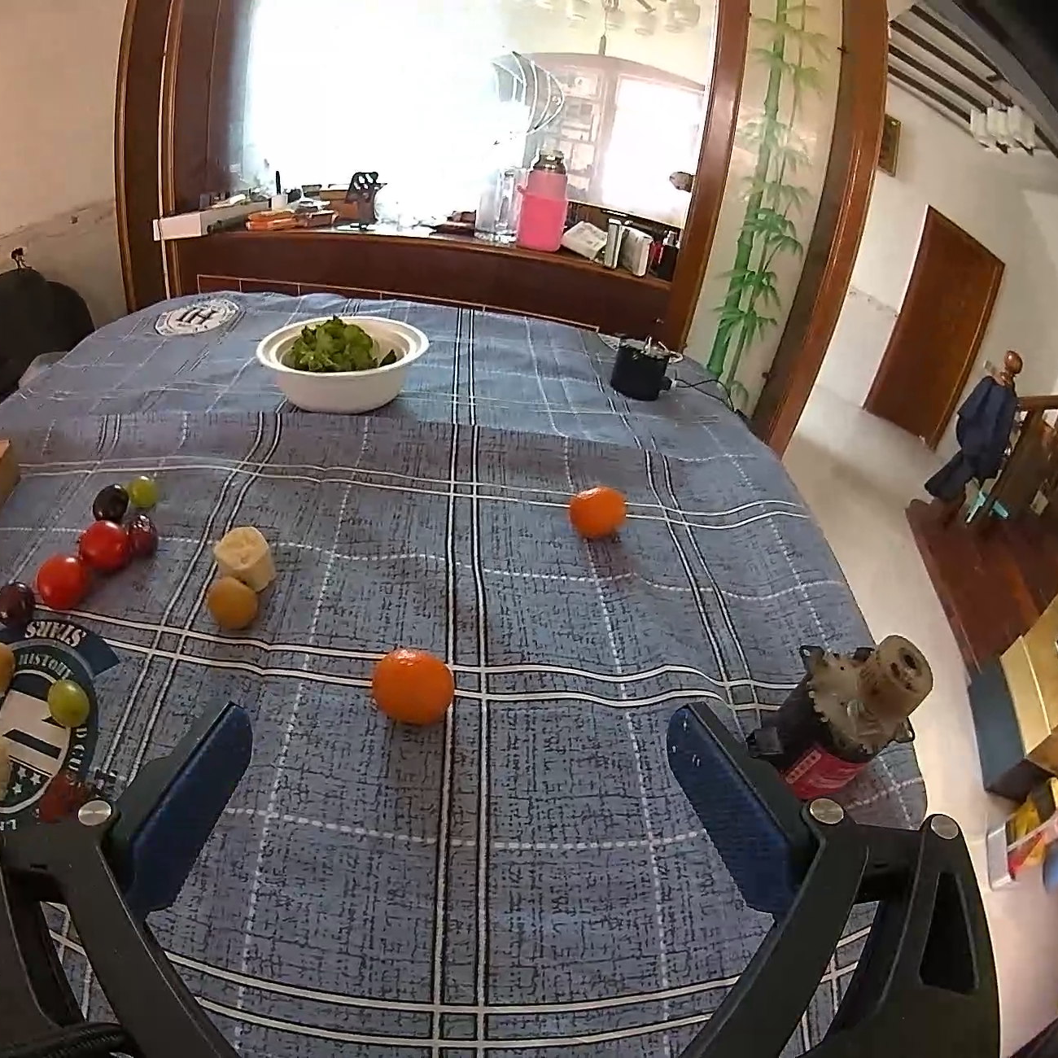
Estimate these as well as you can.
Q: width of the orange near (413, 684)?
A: 3.5 centimetres.
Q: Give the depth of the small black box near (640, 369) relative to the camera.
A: 48.4 centimetres.
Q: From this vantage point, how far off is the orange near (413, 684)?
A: 19.9 centimetres.
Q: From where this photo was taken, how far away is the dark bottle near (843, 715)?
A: 16.6 centimetres.
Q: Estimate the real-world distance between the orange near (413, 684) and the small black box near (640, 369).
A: 43.7 centimetres.
